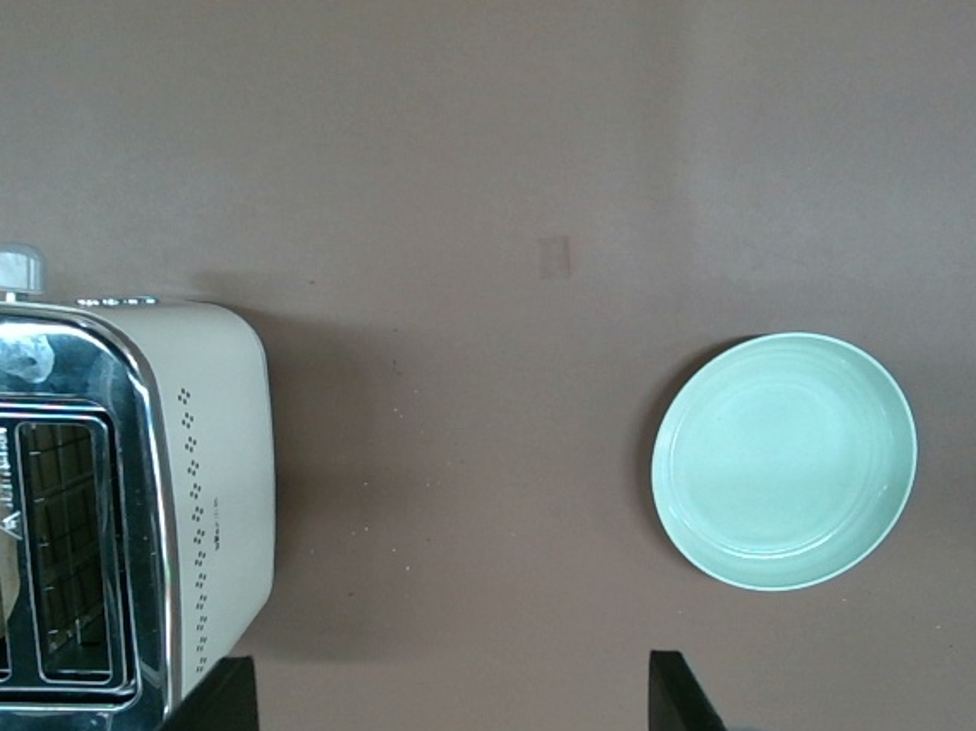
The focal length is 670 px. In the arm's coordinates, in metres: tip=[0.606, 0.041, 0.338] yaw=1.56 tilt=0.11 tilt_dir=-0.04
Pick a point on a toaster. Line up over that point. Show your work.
Toaster: pixel (110, 487)
Where the gripper would land: (486, 408)
Error right in the picture ≈ -0.181 m
Error up in the picture ≈ 0.000 m
Picture right, in the arm's axes = (cos(yaw), sin(yaw)) = (cos(1.56), sin(1.56)) = (0.011, 1.000)
Picture up, in the arm's axes = (-sin(yaw), cos(yaw)) = (-1.000, 0.011)
Move = error right * picture right + error up * picture up = -0.181 * (0.011, 1.000) + 0.000 * (-1.000, 0.011) = (-0.002, -0.181) m
Target = tip + move = (0.606, 0.041) + (-0.002, -0.181) = (0.604, -0.140) m
Distance to move = sqrt((-0.002)^2 + (-0.181)^2) = 0.181 m
Lined up to begin with (within 0.02 m)? 0.181 >= 0.02, so no
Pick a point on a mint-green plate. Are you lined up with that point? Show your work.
Mint-green plate: pixel (785, 454)
Where the gripper would land: (486, 408)
Error right in the picture ≈ 0.228 m
Error up in the picture ≈ -0.041 m
Picture right, in the arm's axes = (cos(yaw), sin(yaw)) = (cos(1.56), sin(1.56)) = (0.011, 1.000)
Picture up, in the arm's axes = (-sin(yaw), cos(yaw)) = (-1.000, 0.011)
Move = error right * picture right + error up * picture up = 0.228 * (0.011, 1.000) + (-0.041) * (-1.000, 0.011) = (0.044, 0.228) m
Target = tip + move = (0.606, 0.041) + (0.044, 0.228) = (0.650, 0.269) m
Distance to move = sqrt(0.044^2 + 0.228^2) = 0.232 m
Lined up (within 0.02 m)? 0.232 >= 0.02, so no
